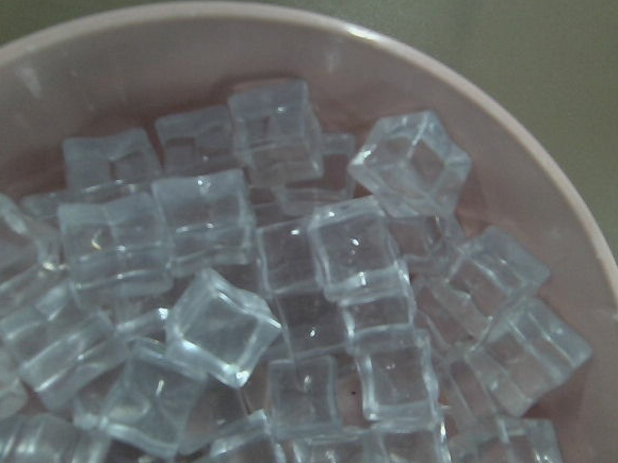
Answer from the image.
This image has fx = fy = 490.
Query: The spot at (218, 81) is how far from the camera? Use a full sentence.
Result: From the viewpoint of this photo, the spot at (218, 81) is 13 cm away.
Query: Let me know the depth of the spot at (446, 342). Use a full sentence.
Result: From where the picture was taken, the spot at (446, 342) is about 17 cm away.
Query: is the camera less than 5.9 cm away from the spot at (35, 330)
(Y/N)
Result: N.
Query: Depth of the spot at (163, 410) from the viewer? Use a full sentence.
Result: The distance between the lens and the spot at (163, 410) is 14 cm.
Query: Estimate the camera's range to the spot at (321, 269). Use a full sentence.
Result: The spot at (321, 269) sits 15 cm from the camera.
